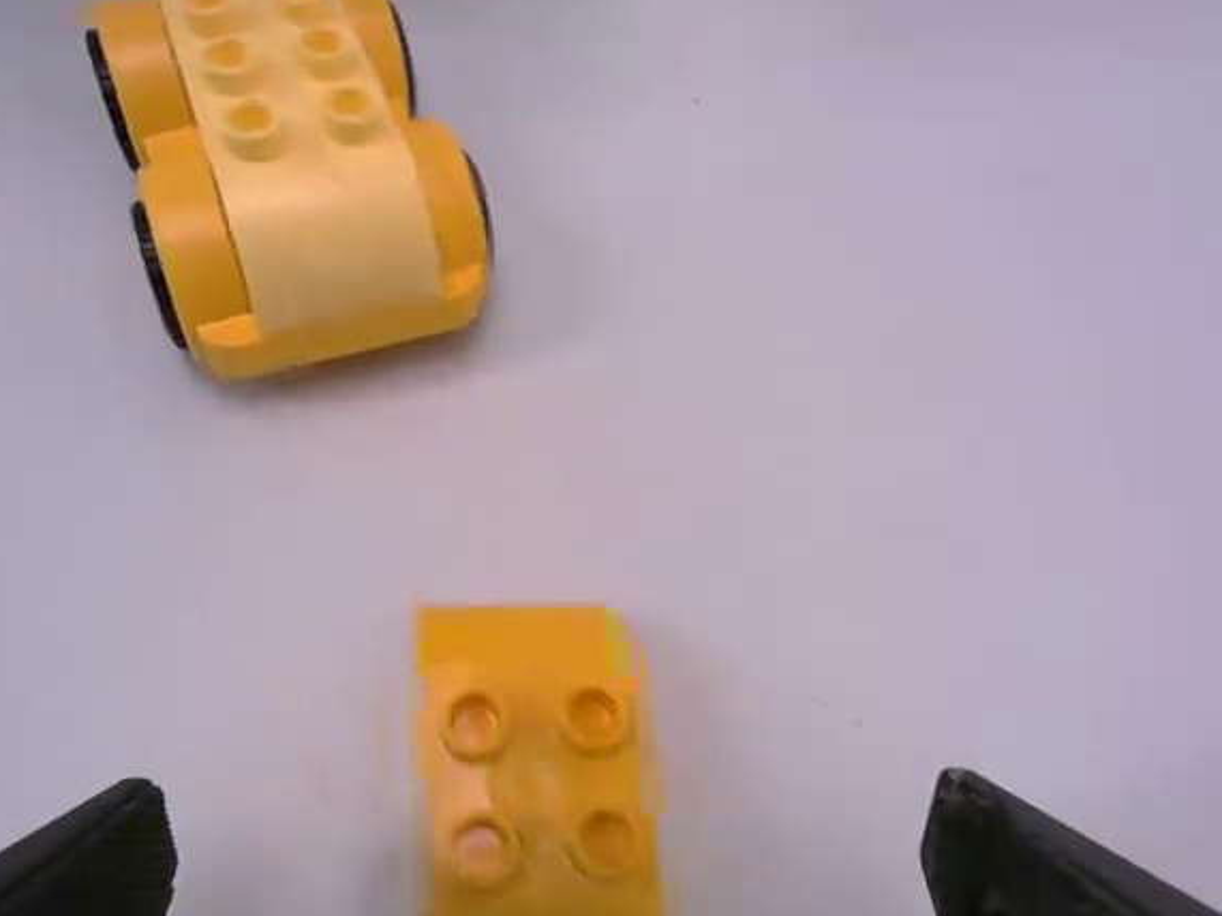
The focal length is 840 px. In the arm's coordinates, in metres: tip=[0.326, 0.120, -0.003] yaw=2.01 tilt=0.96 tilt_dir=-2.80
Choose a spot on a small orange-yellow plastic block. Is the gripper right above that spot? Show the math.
Small orange-yellow plastic block: pixel (538, 816)
Where the gripper would land: (537, 832)
Offset right in the image ≈ 0.000 m
Offset up in the image ≈ 0.001 m
Image right, in the arm's axes = (cos(yaw), sin(yaw)) = (cos(2.01), sin(2.01)) = (-0.425, 0.905)
Image up, in the arm's axes = (-sin(yaw), cos(yaw)) = (-0.905, -0.425)
Move = offset right · image right + offset up · image up = 0.000 · (-0.425, 0.905) + 0.001 · (-0.905, -0.425) = (-0.001, 0.000) m
New position = tip + move = (0.326, 0.120) + (-0.001, 0.000) = (0.325, 0.120) m
Distance to move = √((-0.001)² + 0.000²) = 0.001 m
Lined up (within 0.02 m)? 0.001 < 0.02, so yes
